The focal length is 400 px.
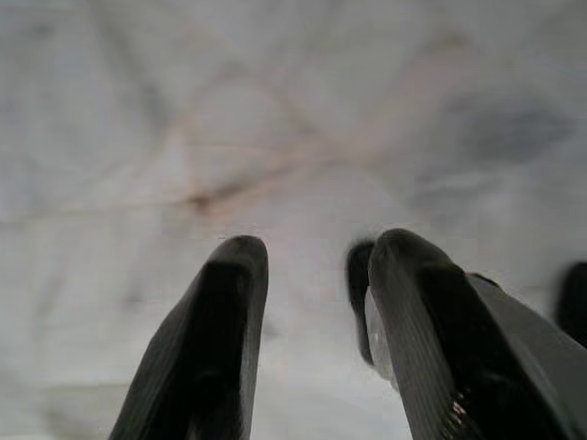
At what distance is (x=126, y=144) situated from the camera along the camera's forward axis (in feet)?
2.567

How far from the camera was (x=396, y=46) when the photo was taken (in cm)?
75.9

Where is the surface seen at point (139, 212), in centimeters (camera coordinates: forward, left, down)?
(77.6, 29.9, -1.4)

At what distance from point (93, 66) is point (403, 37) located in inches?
24.03

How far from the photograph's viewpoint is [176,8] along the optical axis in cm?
77.7

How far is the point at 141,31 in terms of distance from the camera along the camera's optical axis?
2.570 ft

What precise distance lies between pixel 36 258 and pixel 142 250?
0.247m

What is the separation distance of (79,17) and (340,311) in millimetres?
770

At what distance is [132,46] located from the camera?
2.576 feet

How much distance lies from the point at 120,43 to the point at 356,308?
678mm

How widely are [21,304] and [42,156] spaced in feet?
1.037

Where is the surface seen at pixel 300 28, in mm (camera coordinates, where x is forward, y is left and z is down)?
(760, -13, -364)

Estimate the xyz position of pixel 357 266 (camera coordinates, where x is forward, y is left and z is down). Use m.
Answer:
(0.669, -0.106, 0.078)

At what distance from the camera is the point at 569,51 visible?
0.762 meters

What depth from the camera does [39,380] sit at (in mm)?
833

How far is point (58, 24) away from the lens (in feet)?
2.650

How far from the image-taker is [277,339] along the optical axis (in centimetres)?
70.3

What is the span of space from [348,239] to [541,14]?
22.78 inches
